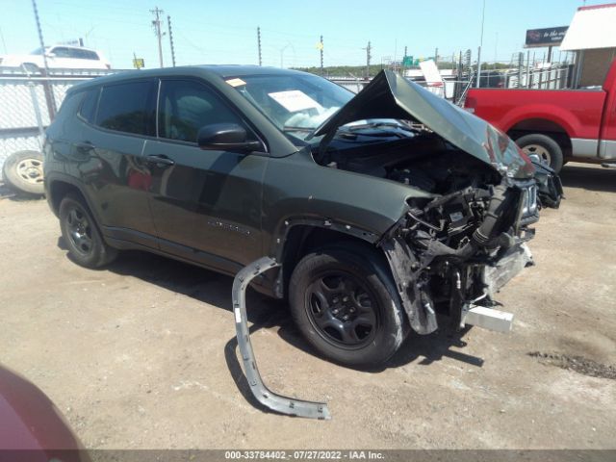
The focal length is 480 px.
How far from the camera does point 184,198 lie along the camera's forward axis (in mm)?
3639

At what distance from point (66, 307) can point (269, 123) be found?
252 centimetres

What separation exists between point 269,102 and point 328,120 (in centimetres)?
64

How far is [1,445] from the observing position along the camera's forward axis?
151 centimetres

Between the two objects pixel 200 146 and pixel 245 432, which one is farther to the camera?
pixel 200 146

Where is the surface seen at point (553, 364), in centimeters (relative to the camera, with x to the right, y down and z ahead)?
(164, 89, 317)

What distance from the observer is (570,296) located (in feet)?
13.3

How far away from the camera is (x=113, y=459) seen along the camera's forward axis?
250cm

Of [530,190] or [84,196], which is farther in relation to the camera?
[84,196]

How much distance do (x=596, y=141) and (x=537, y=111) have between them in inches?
37.3

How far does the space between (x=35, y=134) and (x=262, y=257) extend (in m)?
8.05

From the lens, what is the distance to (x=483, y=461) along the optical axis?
2383 millimetres

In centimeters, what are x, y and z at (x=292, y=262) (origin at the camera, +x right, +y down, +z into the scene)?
(-11, 22, 330)

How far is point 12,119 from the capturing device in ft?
29.2

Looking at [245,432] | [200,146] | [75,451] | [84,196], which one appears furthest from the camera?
[84,196]

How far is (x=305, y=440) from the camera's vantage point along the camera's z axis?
8.43ft

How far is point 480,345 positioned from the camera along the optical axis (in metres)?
3.43

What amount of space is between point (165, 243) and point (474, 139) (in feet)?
8.37

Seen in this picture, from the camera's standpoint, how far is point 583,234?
18.2 feet

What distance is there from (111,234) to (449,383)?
128 inches

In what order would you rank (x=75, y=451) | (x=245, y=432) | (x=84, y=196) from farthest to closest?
(x=84, y=196)
(x=245, y=432)
(x=75, y=451)

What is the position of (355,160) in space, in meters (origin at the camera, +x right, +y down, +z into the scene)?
(0.31, -0.47, 3.14)

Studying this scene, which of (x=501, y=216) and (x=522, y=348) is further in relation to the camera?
(x=522, y=348)
